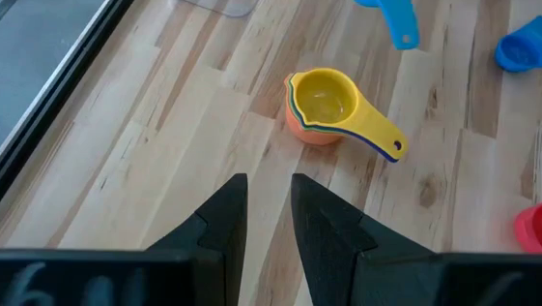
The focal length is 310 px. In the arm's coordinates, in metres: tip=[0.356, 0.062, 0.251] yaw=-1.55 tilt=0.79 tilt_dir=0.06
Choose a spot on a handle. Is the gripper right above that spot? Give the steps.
Handle: pixel (365, 125)
Going straight down, the gripper lands at: (265, 253)
Offset right in the image ≈ 0.110 m
Offset up in the image ≈ 0.122 m
Image right, in the arm's axes = (cos(yaw), sin(yaw)) = (cos(-1.55), sin(-1.55)) = (0.021, -1.000)
Image up, in the arm's axes = (-sin(yaw), cos(yaw)) = (1.000, 0.021)
Move = offset right × image right + offset up × image up = 0.110 × (0.021, -1.000) + 0.122 × (1.000, 0.021) = (0.124, -0.107) m
New position = tip + move = (0.356, 0.062) + (0.124, -0.107) = (0.480, -0.045) m
Length of the move = √(0.124² + (-0.107)²) = 0.164 m
Lined up (within 0.02 m)? 0.164 ≥ 0.02, so no
